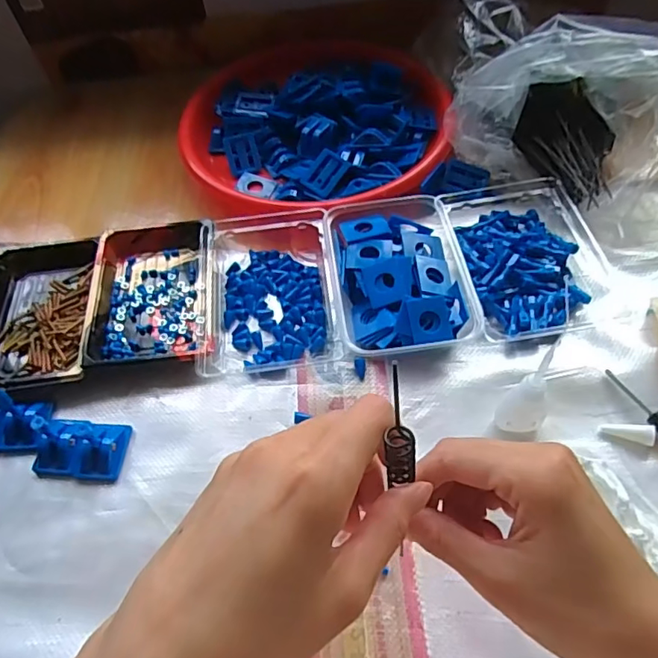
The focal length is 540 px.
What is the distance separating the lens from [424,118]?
0.608 metres

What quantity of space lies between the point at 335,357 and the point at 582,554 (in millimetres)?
269

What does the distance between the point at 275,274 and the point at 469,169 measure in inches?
9.06

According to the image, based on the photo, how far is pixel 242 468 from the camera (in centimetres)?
20.0

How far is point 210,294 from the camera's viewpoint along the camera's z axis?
481 millimetres

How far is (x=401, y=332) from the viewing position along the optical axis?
1.427 ft

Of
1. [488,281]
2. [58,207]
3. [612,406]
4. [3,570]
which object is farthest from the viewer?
[58,207]

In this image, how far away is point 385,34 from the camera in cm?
64.1

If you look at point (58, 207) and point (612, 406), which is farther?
point (58, 207)

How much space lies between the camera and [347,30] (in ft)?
2.127

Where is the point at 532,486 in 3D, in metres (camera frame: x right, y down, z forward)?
(0.084, 0.065, 0.222)

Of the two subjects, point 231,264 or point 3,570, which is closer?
point 3,570

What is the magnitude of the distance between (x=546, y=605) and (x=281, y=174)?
49.4cm

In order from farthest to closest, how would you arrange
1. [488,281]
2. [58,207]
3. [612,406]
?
[58,207]
[488,281]
[612,406]

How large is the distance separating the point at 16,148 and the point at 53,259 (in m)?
0.214

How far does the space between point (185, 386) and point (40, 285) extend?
0.196 m

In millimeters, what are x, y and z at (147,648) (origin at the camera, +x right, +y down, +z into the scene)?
(-58, 102, 171)

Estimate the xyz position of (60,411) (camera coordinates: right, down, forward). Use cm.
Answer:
(-22.3, 6.8, 44.7)

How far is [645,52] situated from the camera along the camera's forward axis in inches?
19.70

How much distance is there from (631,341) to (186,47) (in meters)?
0.644

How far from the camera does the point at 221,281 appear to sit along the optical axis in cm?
51.3

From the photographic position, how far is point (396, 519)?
0.215 m

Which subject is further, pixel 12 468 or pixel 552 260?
pixel 552 260
